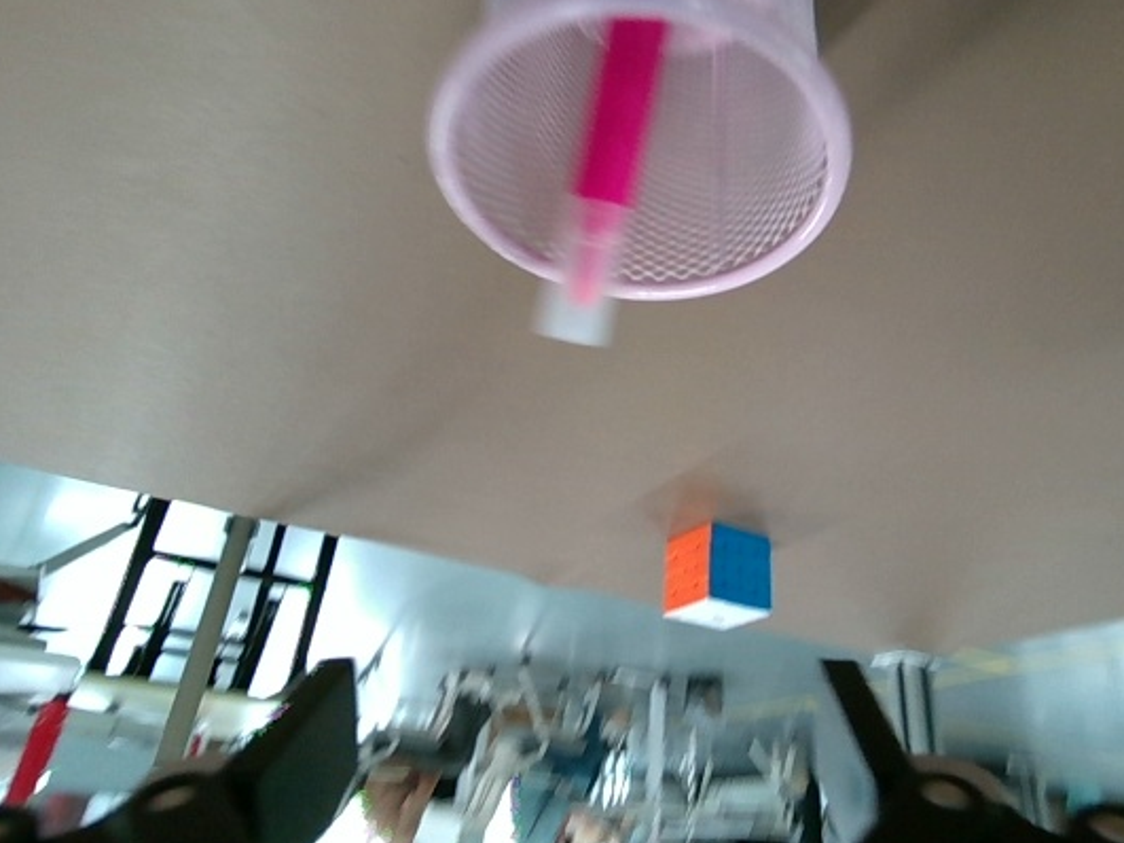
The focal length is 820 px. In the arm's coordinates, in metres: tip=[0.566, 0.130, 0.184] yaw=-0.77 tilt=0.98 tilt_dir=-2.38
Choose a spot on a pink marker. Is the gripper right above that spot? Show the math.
Pink marker: pixel (623, 87)
Going straight down, the gripper lands at: (622, 284)
Gap right in the picture ≈ 0.000 m
Gap up in the picture ≈ 0.037 m
Picture right, in the arm's axes = (cos(yaw), sin(yaw)) = (cos(-0.77), sin(-0.77)) = (0.718, -0.696)
Picture up, in the arm's axes = (-sin(yaw), cos(yaw)) = (0.696, 0.718)
Move = gap right × picture right + gap up × picture up = 0.000 × (0.718, -0.696) + 0.037 × (0.696, 0.718) = (0.026, 0.027) m
New position = tip + move = (0.566, 0.130) + (0.026, 0.027) = (0.592, 0.157) m
Distance to move = √(0.026² + 0.027²) = 0.037 m
Lined up (within 0.02 m)? 0.037 ≥ 0.02, so no
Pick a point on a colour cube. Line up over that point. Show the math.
Colour cube: pixel (718, 575)
Going straight down, the gripper lands at: (622, 284)
Gap right in the picture ≈ 0.053 m
Gap up in the picture ≈ -0.405 m
Picture right, in the arm's axes = (cos(yaw), sin(yaw)) = (cos(-0.77), sin(-0.77)) = (0.718, -0.696)
Picture up, in the arm's axes = (-sin(yaw), cos(yaw)) = (0.696, 0.718)
Move = gap right × picture right + gap up × picture up = 0.053 × (0.718, -0.696) + (-0.405) × (0.696, 0.718) = (-0.244, -0.328) m
New position = tip + move = (0.566, 0.130) + (-0.244, -0.328) = (0.322, -0.198) m
Distance to move = √((-0.244)² + (-0.328)²) = 0.409 m
Lined up before the move (within 0.02 m)? 0.409 ≥ 0.02, so no
